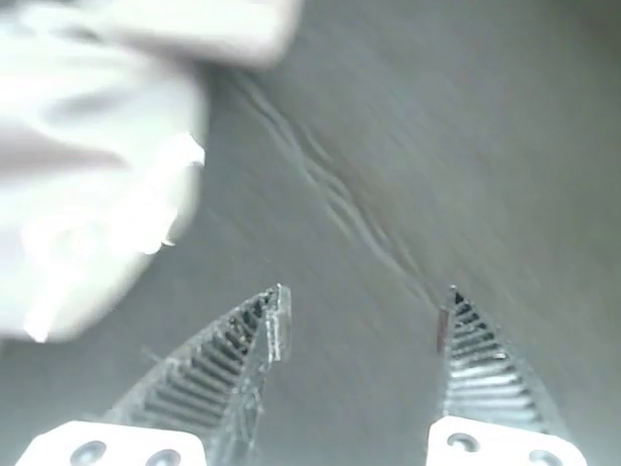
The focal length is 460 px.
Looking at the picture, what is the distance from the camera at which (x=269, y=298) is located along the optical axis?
0.126 metres

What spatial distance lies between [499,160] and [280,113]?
0.362ft

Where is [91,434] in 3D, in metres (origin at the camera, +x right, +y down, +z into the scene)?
(-0.036, 0.033, 0.075)

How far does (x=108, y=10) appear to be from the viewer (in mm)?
227

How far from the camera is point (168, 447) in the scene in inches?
2.90

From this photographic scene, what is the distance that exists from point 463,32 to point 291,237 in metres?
0.133

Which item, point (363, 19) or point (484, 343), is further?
point (363, 19)

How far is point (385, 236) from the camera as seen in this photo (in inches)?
8.83

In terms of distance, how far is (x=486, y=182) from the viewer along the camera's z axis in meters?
0.224

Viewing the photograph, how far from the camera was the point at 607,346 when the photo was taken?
8.36 inches

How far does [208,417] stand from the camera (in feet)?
0.283

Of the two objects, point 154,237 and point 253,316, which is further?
point 154,237

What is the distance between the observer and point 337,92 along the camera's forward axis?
23.1cm

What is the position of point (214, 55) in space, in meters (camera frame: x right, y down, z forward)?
(-0.049, -0.091, 0.233)

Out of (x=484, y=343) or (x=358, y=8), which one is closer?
(x=484, y=343)

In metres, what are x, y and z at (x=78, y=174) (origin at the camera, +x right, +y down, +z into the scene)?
(-0.116, -0.029, 0.228)

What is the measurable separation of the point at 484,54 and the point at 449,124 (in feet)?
0.129

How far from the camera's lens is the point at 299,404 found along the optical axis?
0.718ft

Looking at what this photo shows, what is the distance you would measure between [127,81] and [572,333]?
0.806 feet

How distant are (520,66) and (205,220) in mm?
173

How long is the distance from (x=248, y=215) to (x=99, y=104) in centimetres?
9.2
